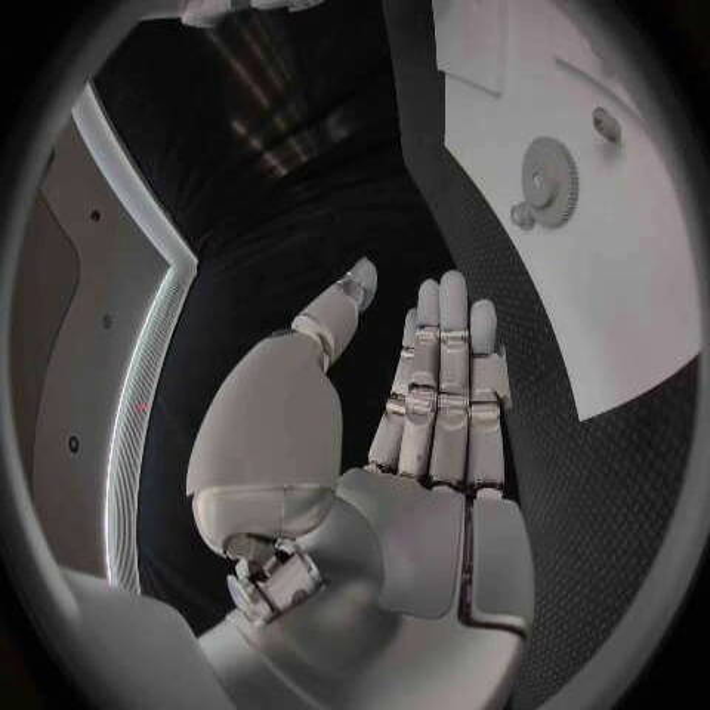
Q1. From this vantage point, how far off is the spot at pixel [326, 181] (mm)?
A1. 1234 mm

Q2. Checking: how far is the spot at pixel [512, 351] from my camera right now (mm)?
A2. 225 mm

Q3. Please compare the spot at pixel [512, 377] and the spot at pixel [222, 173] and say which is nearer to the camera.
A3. The spot at pixel [512, 377]

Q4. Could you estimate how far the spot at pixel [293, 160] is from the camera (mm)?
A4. 1159 mm

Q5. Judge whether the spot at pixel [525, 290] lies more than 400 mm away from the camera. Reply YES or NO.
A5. NO

